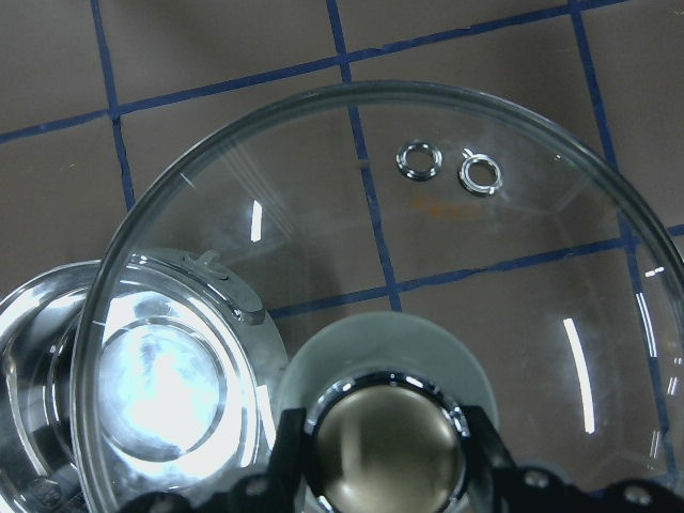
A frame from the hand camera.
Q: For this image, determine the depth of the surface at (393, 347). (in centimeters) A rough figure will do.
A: 16 cm
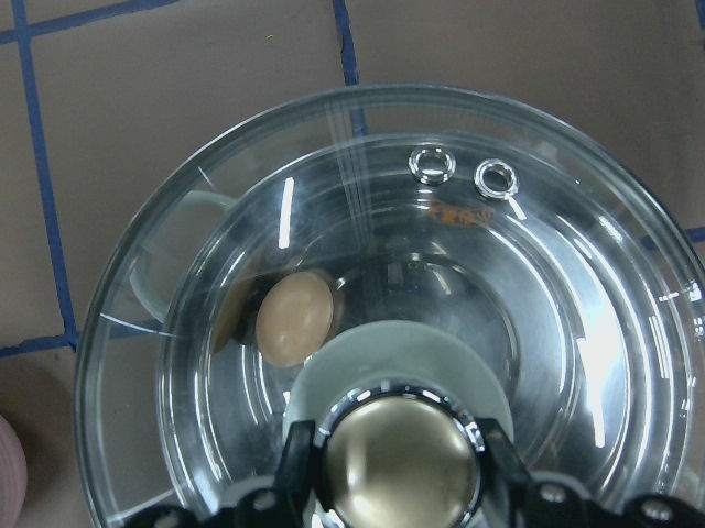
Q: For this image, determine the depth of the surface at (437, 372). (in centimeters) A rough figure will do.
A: 17 cm
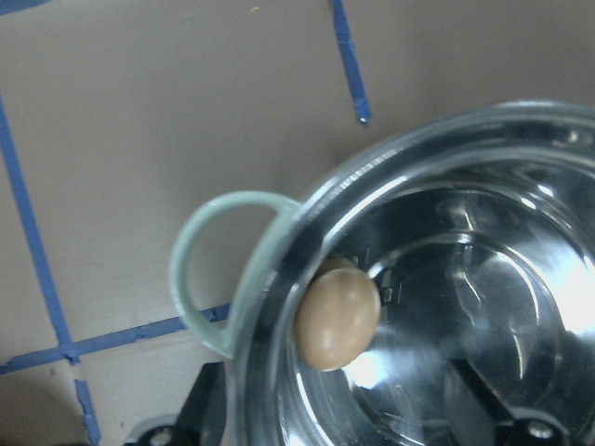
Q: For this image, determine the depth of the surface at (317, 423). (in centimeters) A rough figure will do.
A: 24 cm
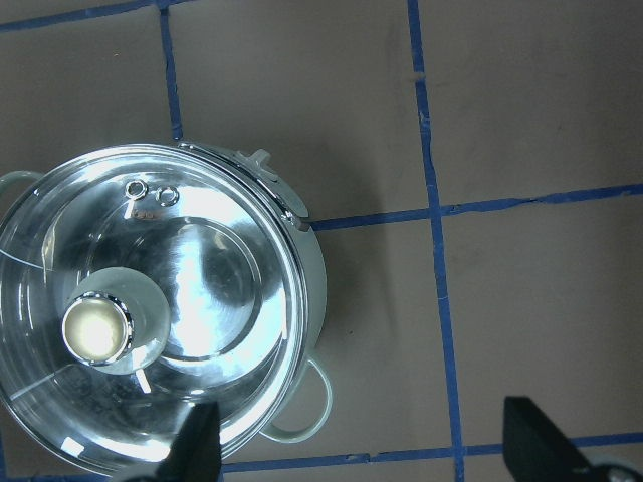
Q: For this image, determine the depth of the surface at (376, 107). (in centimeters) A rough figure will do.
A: 45 cm
